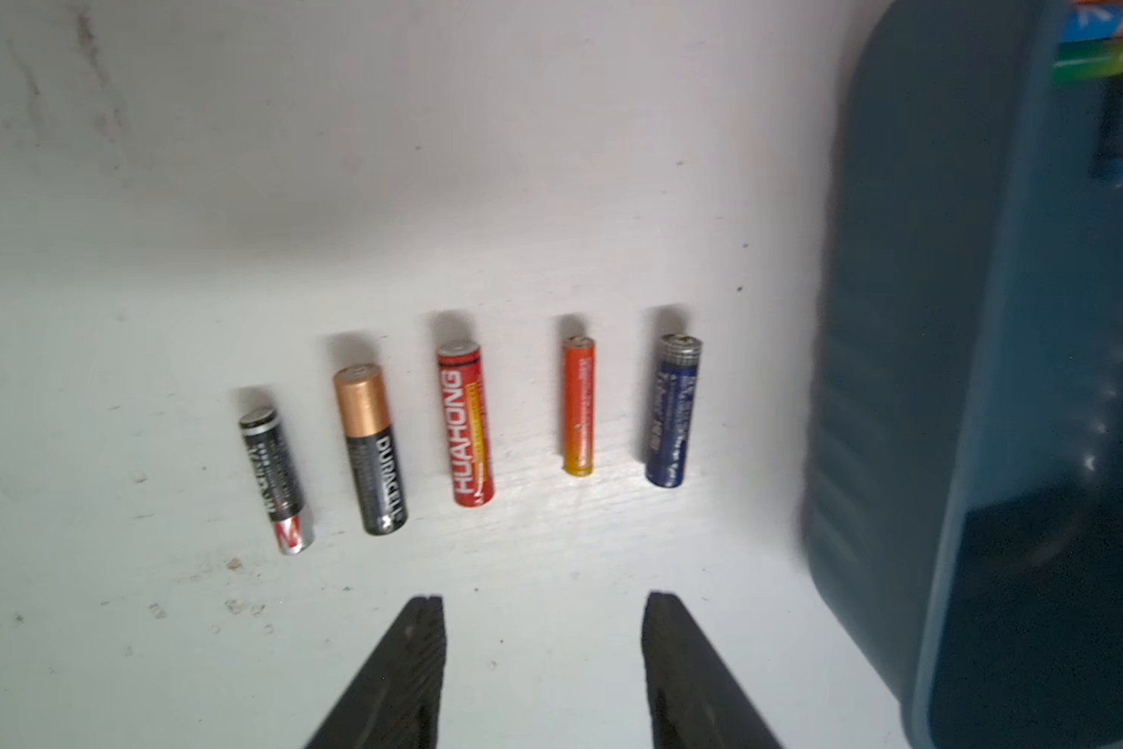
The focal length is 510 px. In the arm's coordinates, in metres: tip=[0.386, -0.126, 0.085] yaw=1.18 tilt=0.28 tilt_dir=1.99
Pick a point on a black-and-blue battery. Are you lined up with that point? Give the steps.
Black-and-blue battery: at (679, 352)
Where the gripper would land: (506, 434)
Offset right in the image ≈ 0.054 m
Offset up in the image ≈ 0.027 m
Image right, in the arm's axes = (cos(yaw), sin(yaw)) = (cos(1.18), sin(1.18)) = (0.381, 0.925)
Image up, in the arm's axes = (-sin(yaw), cos(yaw)) = (-0.925, 0.381)
Move = offset right × image right + offset up × image up = 0.054 × (0.381, 0.925) + 0.027 × (-0.925, 0.381) = (-0.004, 0.060) m
New position = tip + move = (0.386, -0.126) + (-0.004, 0.060) = (0.382, -0.066) m
Length of the move = √((-0.004)² + 0.060²) = 0.060 m
Lined up (within 0.02 m)? 0.060 ≥ 0.02, so no
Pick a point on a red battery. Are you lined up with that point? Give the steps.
Red battery: at (458, 355)
Where the gripper would land: (506, 434)
Offset right in the image ≈ -0.014 m
Offset up in the image ≈ 0.031 m
Image right, in the arm's axes = (cos(yaw), sin(yaw)) = (cos(1.18), sin(1.18)) = (0.381, 0.925)
Image up, in the arm's axes = (-sin(yaw), cos(yaw)) = (-0.925, 0.381)
Move = offset right × image right + offset up × image up = -0.014 × (0.381, 0.925) + 0.031 × (-0.925, 0.381) = (-0.034, -0.001) m
New position = tip + move = (0.386, -0.126) + (-0.034, -0.001) = (0.352, -0.127) m
Length of the move = √((-0.034)² + (-0.001)²) = 0.034 m
Lined up (within 0.02 m)? 0.034 ≥ 0.02, so no
